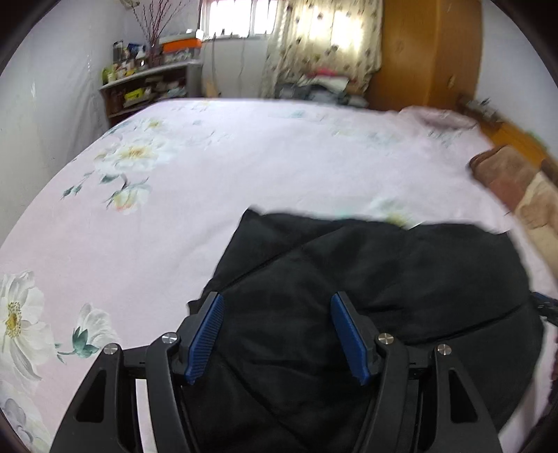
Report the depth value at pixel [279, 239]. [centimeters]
15.8 centimeters
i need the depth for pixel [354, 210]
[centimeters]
33.0 centimeters
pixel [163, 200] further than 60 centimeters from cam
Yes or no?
no
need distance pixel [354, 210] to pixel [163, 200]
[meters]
0.298 meters
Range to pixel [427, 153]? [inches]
23.6 inches
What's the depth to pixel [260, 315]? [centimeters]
12.4 centimeters
